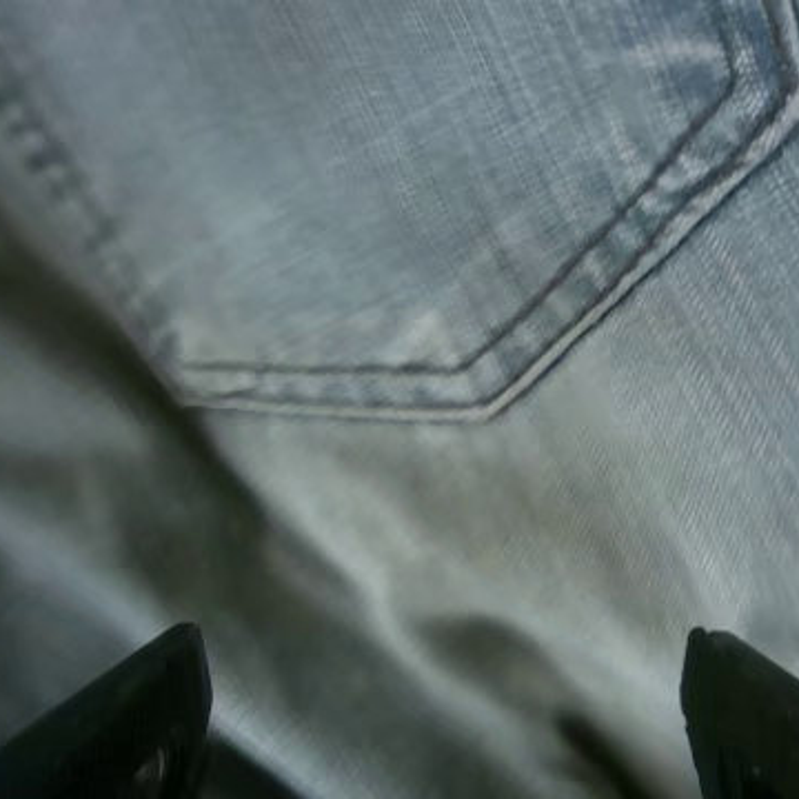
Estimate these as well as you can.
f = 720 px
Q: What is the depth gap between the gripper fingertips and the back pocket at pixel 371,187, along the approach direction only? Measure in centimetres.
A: Still 5.1 centimetres.
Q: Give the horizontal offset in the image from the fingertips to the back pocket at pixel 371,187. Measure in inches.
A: 0.6 inches to the left.
